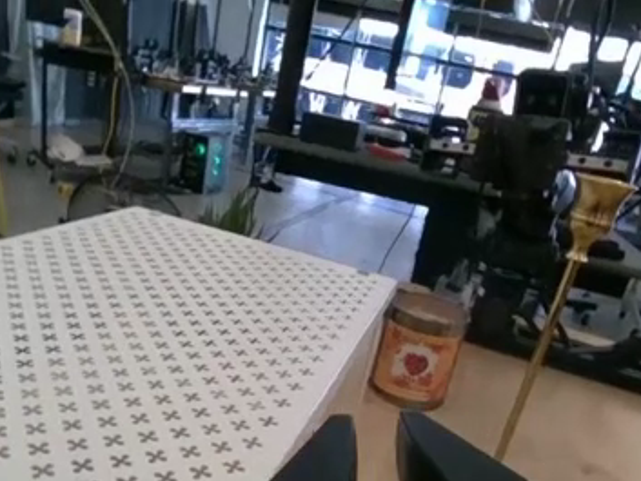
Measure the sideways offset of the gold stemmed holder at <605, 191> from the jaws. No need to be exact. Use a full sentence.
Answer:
The side-to-side move that centers the gripper on the gold stemmed holder at <605, 191> is 5in to the right.
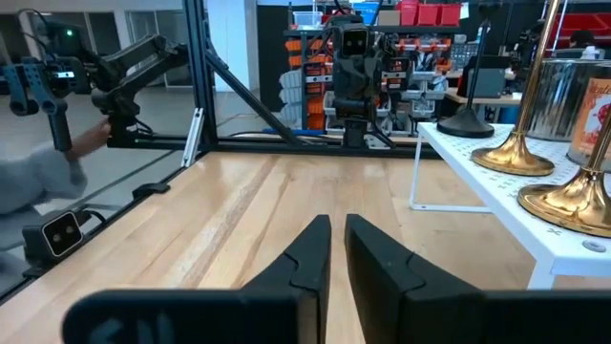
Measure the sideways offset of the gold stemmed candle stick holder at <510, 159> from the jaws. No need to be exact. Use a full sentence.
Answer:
The side-to-side move that centers the gripper on the gold stemmed candle stick holder at <510, 159> is 7in to the right.
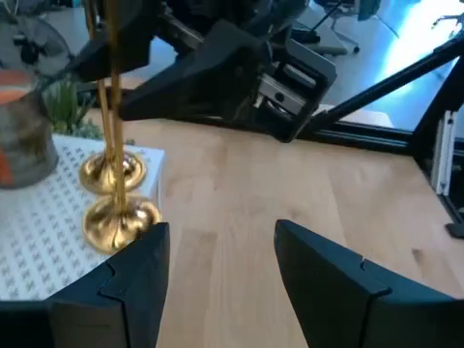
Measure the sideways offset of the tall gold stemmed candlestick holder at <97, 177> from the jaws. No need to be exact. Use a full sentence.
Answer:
The side-to-side move that centers the gripper on the tall gold stemmed candlestick holder at <97, 177> is 4in to the left.
